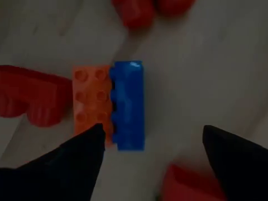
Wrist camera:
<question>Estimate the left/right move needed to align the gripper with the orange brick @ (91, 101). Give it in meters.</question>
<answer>left by 0.044 meters</answer>
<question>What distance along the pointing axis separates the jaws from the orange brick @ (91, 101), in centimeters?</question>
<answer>2.6 centimeters</answer>
